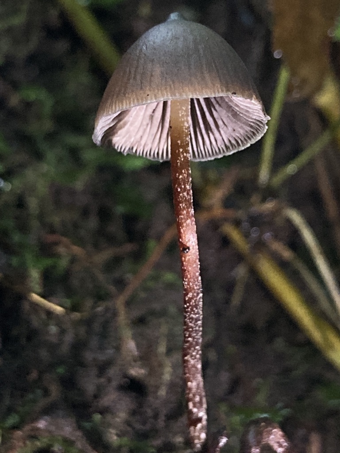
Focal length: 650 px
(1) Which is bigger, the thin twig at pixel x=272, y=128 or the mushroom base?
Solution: the mushroom base
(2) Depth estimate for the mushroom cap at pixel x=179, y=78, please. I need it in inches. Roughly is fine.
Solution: 3 in
